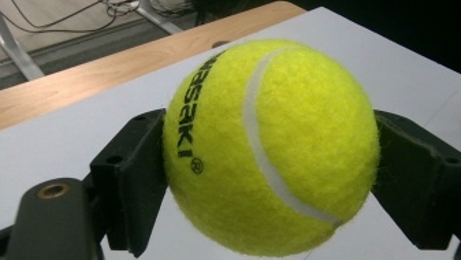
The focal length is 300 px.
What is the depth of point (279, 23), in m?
0.543
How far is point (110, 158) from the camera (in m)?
0.077
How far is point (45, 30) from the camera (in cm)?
168.6
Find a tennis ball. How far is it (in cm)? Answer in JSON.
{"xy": [270, 137], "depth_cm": 7.4}
